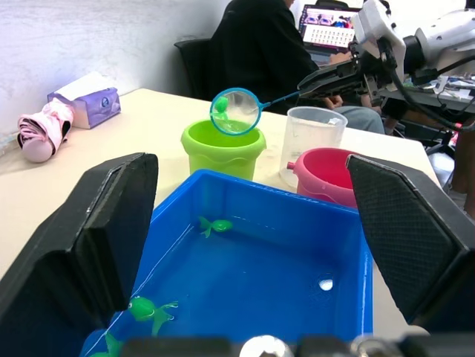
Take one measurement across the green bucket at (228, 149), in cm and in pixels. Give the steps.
Real size ~ 10.4 cm
Endpoints: (182, 145), (260, 153)
Size in pixels = sqrt((260 - 182)**2 + (153 - 145)**2) = 78 px
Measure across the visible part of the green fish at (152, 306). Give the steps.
Real size ~ 3.1 cm
Endpoints: (141, 296), (166, 320)
Size in pixels = sqrt((166 - 141)**2 + (320 - 296)**2) = 35 px
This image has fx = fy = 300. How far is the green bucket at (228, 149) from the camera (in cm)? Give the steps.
Distance from the camera = focal length * real size / size in pixels = 300 * 10.4 / 78 = 40.0 cm
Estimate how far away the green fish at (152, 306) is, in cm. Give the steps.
Distance from the camera = focal length * real size / size in pixels = 300 * 3.1 / 35 = 26.6 cm
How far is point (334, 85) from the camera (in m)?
0.38
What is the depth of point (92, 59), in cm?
76.6
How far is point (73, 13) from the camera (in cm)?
69.2
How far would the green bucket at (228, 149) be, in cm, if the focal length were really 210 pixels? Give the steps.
Distance from the camera = focal length * real size / size in pixels = 210 * 10.4 / 78 = 28.0 cm
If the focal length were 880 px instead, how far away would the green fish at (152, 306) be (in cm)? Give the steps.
Distance from the camera = focal length * real size / size in pixels = 880 * 3.1 / 35 = 77.9 cm
